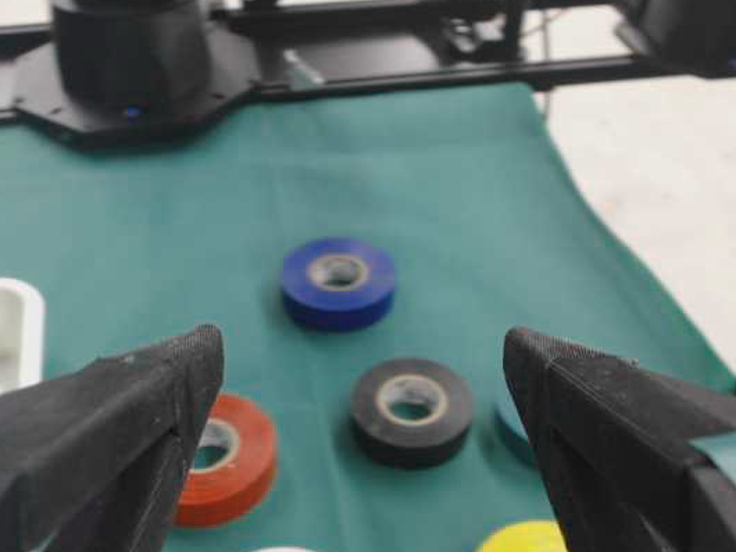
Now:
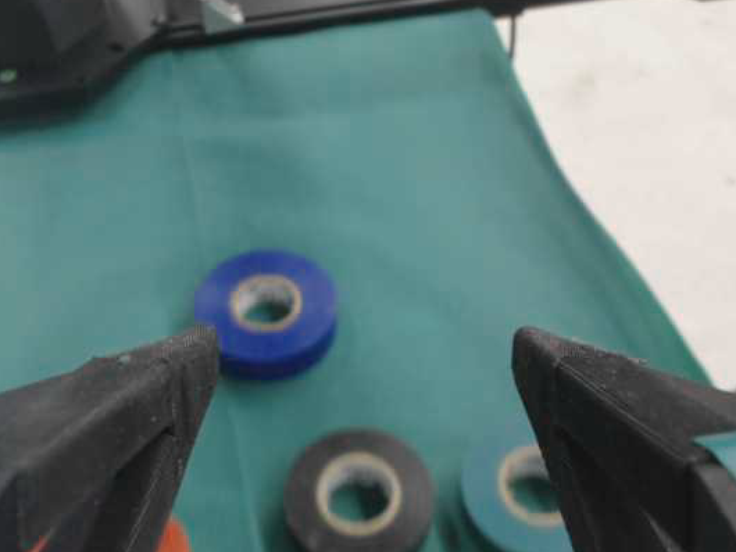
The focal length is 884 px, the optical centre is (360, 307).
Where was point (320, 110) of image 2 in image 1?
[384, 149]
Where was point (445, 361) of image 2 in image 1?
[484, 323]
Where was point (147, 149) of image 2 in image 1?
[242, 170]
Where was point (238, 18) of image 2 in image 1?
[319, 81]
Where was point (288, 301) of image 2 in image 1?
[355, 273]
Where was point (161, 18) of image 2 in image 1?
[256, 78]
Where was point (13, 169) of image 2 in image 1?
[132, 180]
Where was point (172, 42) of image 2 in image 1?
[264, 96]
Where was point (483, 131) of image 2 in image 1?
[520, 168]
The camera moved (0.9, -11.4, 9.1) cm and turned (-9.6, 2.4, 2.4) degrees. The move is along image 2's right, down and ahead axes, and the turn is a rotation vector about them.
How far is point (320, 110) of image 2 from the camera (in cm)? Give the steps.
In image 1: (384, 149)
Lens distortion: small
Without the rotation = (384, 149) rotated by (9.6, -2.4, -2.4) degrees = (337, -10)
Shift in y = -10 - 110 = -120 px
Pixels from centre = -10 - 307 = -317 px
Depth = (focal length × move down - pixels from centre × move ahead) / shift = (884 × (-11.4) - (-317) × 9.1) / (-120) = (-10077.6 - (-2884.7)) / (-120) = -7192.9 / (-120) = 59.9 cm
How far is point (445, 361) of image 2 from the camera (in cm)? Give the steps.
In image 1: (484, 323)
Lens distortion: small
Without the rotation = (484, 323) rotated by (9.6, -2.4, -2.4) degrees = (445, 170)
Shift in y = 170 - 361 = -191 px
Pixels from centre = 170 - 307 = -137 px
Depth = (focal length × move down - pixels from centre × move ahead) / shift = (884 × (-11.4) - (-137) × 9.1) / (-191) = (-10077.6 - (-1246.7)) / (-191) = -8830.9 / (-191) = 46.2 cm
